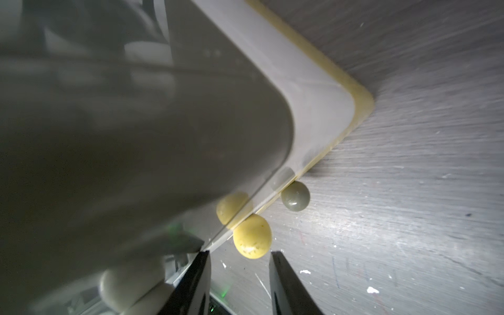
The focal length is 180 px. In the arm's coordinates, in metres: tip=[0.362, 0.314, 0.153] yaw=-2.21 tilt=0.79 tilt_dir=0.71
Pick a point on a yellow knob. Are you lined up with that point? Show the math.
Yellow knob: at (252, 235)
Spot straight below the gripper: (334, 181)
Error right in the image ~ -0.015 m
Error up in the image ~ -0.007 m
Image right, in the arm's axes = (cos(yaw), sin(yaw)) = (cos(-2.21), sin(-2.21)) = (-0.597, -0.803)
Image up, in the arm's axes = (-sin(yaw), cos(yaw)) = (0.803, -0.597)
Move = error right * image right + error up * image up = -0.015 * (-0.597, -0.803) + (-0.007) * (0.803, -0.597) = (0.003, 0.016) m
Goal = tip + move = (0.362, 0.314) + (0.003, 0.016) = (0.365, 0.330) m
Length of the move = sqrt(0.003**2 + 0.016**2) = 0.016 m
Lined up (within 0.02 m)? 0.016 < 0.02, so yes
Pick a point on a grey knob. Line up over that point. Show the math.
Grey knob: at (295, 196)
Spot straight below the gripper: (334, 181)
Error right in the image ~ -0.020 m
Error up in the image ~ -0.007 m
Image right, in the arm's axes = (cos(yaw), sin(yaw)) = (cos(-2.21), sin(-2.21)) = (-0.597, -0.803)
Image up, in the arm's axes = (-sin(yaw), cos(yaw)) = (0.803, -0.597)
Move = error right * image right + error up * image up = -0.020 * (-0.597, -0.803) + (-0.007) * (0.803, -0.597) = (0.006, 0.020) m
Goal = tip + move = (0.362, 0.314) + (0.006, 0.020) = (0.368, 0.334) m
Length of the move = sqrt(0.006**2 + 0.020**2) = 0.021 m
Lined up before the move (within 0.02 m)? 0.021 >= 0.02, so no
